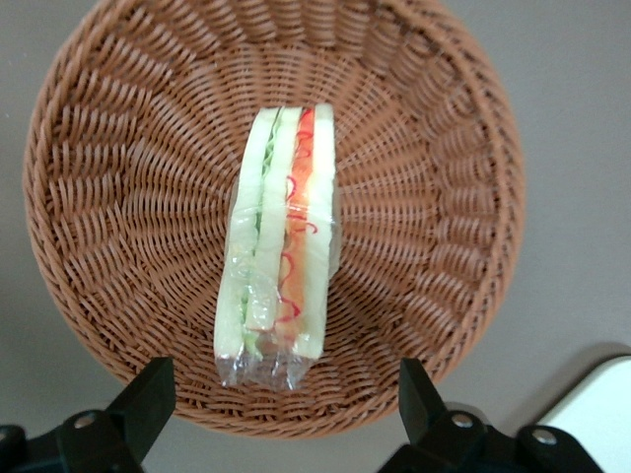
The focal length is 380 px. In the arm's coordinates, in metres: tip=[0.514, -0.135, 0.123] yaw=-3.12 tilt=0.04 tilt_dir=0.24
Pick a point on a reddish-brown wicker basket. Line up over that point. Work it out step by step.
Reddish-brown wicker basket: at (109, 197)
Spot straight below the gripper: (290, 362)
Error right in the image ≈ -0.135 m
Error up in the image ≈ 0.066 m
Image right, in the arm's axes = (cos(yaw), sin(yaw)) = (cos(-3.12), sin(-3.12)) = (-1.000, -0.022)
Image up, in the arm's axes = (-sin(yaw), cos(yaw)) = (0.022, -1.000)
Move = error right · image right + error up · image up = -0.135 · (-1.000, -0.022) + 0.066 · (0.022, -1.000) = (0.136, -0.063) m
Goal = tip + move = (0.514, -0.135) + (0.136, -0.063) = (0.650, -0.198) m
Length of the move = √(0.136² + (-0.063)²) = 0.150 m
Lined up before moving (within 0.02 m)? 0.150 ≥ 0.02, so no
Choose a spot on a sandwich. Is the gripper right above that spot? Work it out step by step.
Sandwich: at (278, 237)
Spot straight below the gripper: (290, 362)
Error right in the image ≈ -0.006 m
Error up in the image ≈ 0.050 m
Image right, in the arm's axes = (cos(yaw), sin(yaw)) = (cos(-3.12), sin(-3.12)) = (-1.000, -0.022)
Image up, in the arm's axes = (-sin(yaw), cos(yaw)) = (0.022, -1.000)
Move = error right · image right + error up · image up = -0.006 · (-1.000, -0.022) + 0.050 · (0.022, -1.000) = (0.007, -0.050) m
Goal = tip + move = (0.514, -0.135) + (0.007, -0.050) = (0.521, -0.185) m
Length of the move = √(0.007² + (-0.050)²) = 0.050 m
Lined up (within 0.02 m)? 0.050 ≥ 0.02, so no
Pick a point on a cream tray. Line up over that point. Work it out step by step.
Cream tray: at (603, 406)
Spot straight below the gripper: (290, 362)
Error right in the image ≈ 0.232 m
Error up in the image ≈ -0.104 m
Image right, in the arm's axes = (cos(yaw), sin(yaw)) = (cos(-3.12), sin(-3.12)) = (-1.000, -0.022)
Image up, in the arm's axes = (-sin(yaw), cos(yaw)) = (0.022, -1.000)
Move = error right · image right + error up · image up = 0.232 · (-1.000, -0.022) + (-0.104) · (0.022, -1.000) = (-0.234, 0.099) m
Goal = tip + move = (0.514, -0.135) + (-0.234, 0.099) = (0.280, -0.036) m
Length of the move = √((-0.234)² + 0.099²) = 0.254 m
Lined up before moving (within 0.02 m)? 0.254 ≥ 0.02, so no
